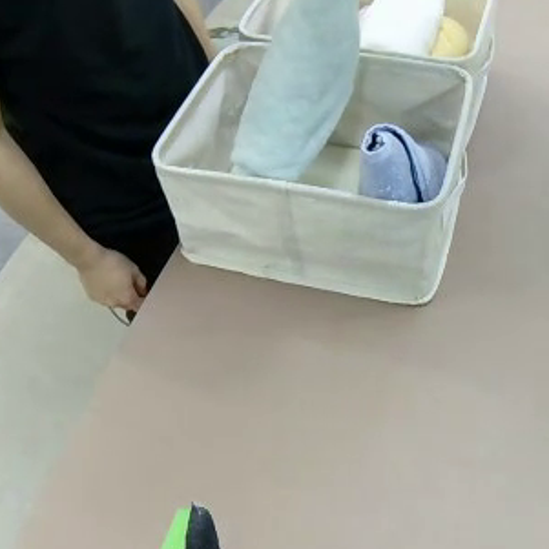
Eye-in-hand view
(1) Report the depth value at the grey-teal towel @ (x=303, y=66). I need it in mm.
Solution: 553 millimeters
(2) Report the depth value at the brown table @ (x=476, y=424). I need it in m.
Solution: 0.591 meters
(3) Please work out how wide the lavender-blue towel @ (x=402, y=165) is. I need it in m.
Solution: 0.061 meters
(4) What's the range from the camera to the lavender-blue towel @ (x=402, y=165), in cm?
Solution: 54.7 centimeters
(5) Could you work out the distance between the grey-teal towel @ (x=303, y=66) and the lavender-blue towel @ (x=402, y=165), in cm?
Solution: 12.4 centimeters
